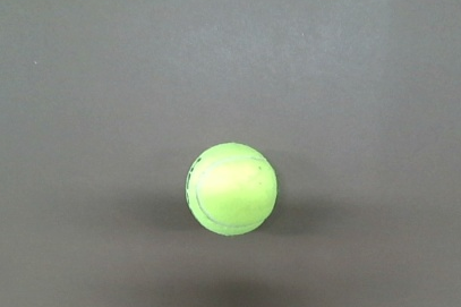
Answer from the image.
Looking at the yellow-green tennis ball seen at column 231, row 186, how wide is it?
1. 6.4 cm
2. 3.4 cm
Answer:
1
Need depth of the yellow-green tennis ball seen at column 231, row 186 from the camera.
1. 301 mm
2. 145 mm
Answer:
1
